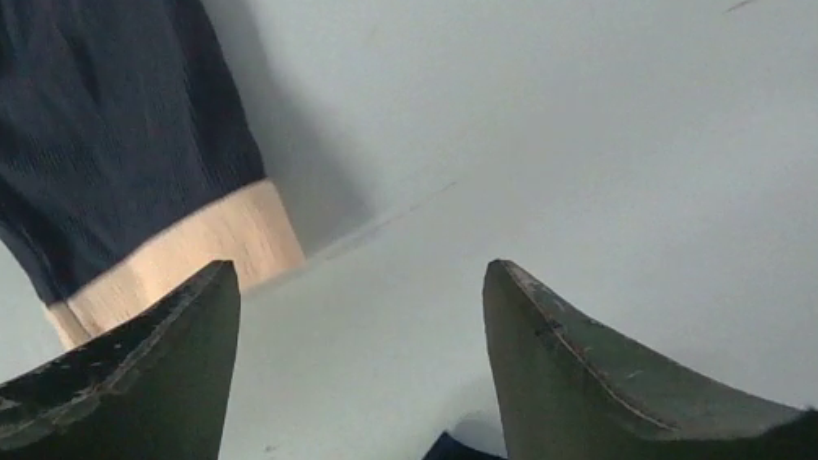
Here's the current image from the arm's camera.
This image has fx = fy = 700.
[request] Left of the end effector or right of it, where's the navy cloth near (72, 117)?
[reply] It's left for the navy cloth near (72, 117).
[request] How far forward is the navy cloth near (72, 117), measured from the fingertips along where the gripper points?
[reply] Approximately 5.4 inches.
